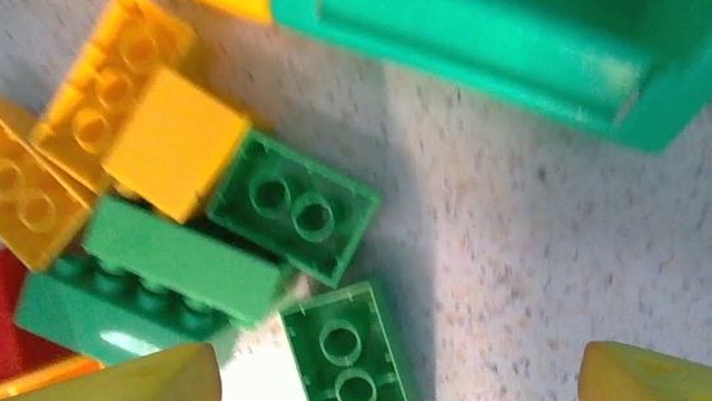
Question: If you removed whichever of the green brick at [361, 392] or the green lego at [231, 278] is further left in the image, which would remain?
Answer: the green brick

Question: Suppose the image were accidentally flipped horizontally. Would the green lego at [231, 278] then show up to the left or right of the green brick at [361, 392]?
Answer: right

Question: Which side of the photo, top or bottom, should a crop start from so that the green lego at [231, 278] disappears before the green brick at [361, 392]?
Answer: top

